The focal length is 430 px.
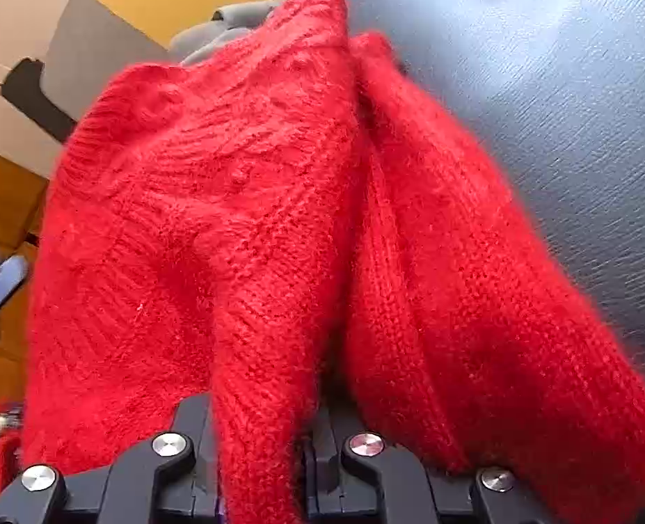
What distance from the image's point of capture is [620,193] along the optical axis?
10.1cm

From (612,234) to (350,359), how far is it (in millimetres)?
80

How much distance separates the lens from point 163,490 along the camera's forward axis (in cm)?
6.8

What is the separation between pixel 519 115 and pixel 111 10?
1.100 metres

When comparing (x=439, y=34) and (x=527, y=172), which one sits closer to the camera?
(x=527, y=172)

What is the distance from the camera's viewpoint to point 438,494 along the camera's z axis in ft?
0.237

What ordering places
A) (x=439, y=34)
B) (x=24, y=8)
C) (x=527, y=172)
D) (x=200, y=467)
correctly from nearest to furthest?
1. (x=200, y=467)
2. (x=527, y=172)
3. (x=439, y=34)
4. (x=24, y=8)

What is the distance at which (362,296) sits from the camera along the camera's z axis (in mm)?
94

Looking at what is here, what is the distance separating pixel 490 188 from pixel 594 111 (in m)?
0.066

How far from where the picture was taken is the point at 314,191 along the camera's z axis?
100 mm

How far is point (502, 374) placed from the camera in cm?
7.3

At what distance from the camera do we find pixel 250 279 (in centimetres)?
9.3

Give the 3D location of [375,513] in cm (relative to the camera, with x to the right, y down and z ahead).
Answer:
(1.1, 4.4, 6.7)

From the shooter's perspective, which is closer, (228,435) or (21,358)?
(228,435)

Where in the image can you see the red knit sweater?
(241, 207)

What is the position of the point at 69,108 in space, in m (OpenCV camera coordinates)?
(-0.747, -0.463, 1.063)

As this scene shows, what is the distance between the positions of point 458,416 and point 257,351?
0.141 ft

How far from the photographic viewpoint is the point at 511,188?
132 millimetres
